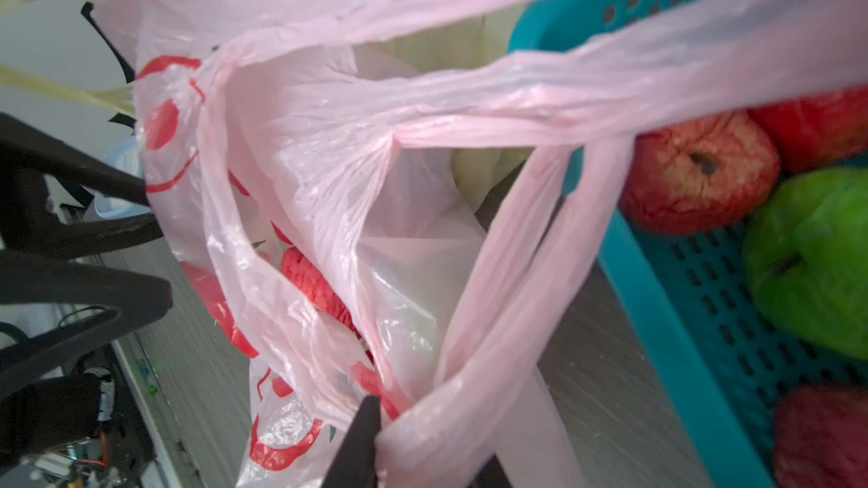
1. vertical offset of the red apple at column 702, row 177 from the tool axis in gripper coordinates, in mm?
up by 35 millimetres
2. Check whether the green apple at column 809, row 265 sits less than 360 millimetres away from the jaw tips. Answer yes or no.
yes
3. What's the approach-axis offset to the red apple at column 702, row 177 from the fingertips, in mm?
approx. 80 millimetres
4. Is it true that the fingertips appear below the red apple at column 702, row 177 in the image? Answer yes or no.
yes
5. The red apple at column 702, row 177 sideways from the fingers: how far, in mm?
right by 122 millimetres
